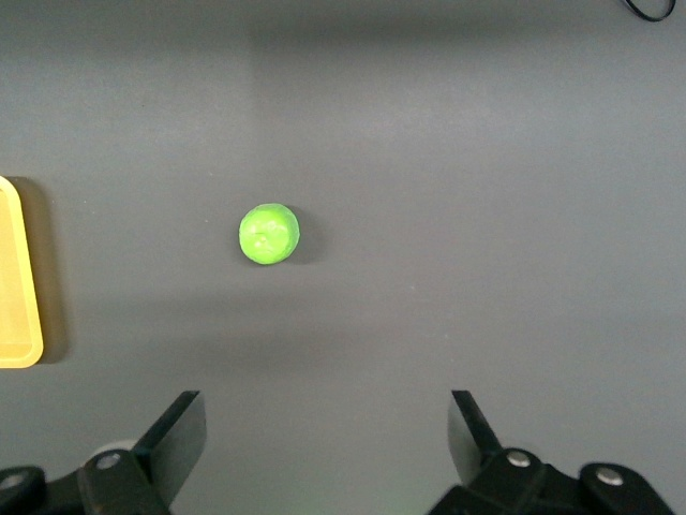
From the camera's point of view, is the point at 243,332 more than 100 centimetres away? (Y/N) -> N
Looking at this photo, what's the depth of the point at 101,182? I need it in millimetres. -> 543 millimetres
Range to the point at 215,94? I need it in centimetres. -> 52.1 centimetres
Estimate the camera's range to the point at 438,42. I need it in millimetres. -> 507 millimetres
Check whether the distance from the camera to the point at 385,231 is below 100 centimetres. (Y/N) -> Y
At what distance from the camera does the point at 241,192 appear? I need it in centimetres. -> 54.5 centimetres
